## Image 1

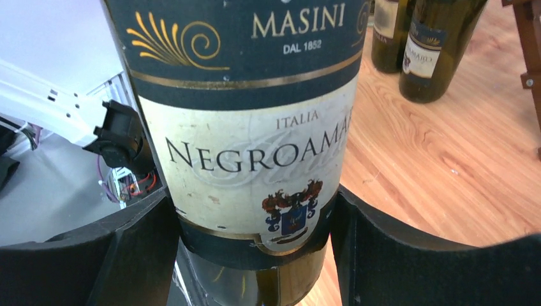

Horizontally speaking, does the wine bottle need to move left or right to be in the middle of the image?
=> Left.
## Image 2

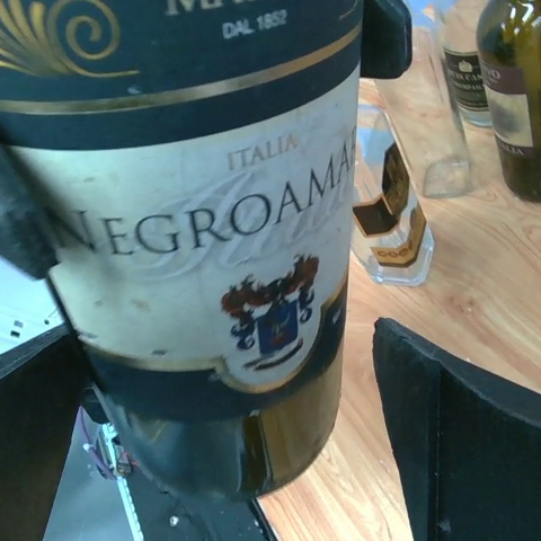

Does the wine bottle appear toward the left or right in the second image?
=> Left.
